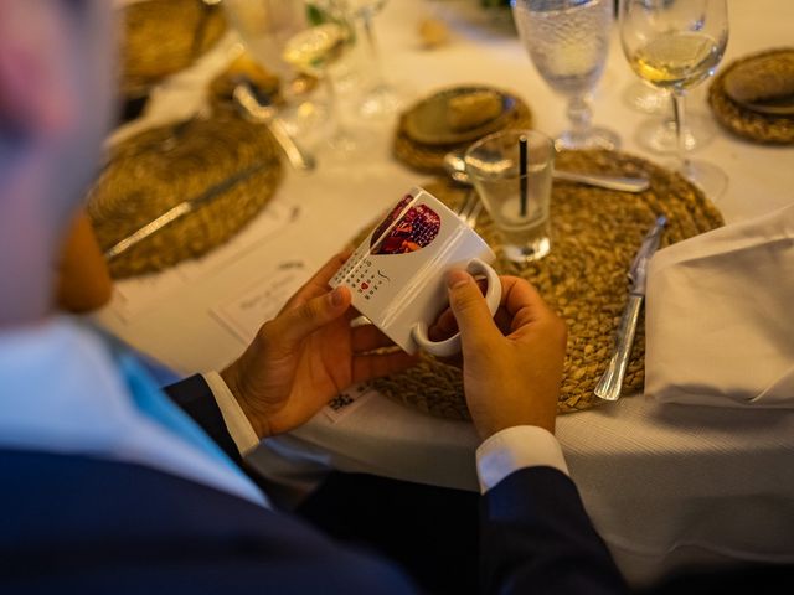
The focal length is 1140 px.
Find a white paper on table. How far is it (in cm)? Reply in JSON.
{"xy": [200, 268], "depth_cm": 111.7}
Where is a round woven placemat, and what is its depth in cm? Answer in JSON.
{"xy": [576, 275], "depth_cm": 95.0}
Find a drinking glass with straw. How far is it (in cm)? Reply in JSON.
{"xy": [515, 189], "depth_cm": 96.6}
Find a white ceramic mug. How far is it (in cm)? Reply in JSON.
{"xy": [416, 270], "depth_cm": 85.9}
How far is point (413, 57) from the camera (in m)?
1.349
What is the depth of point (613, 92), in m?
1.174
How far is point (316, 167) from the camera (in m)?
1.210
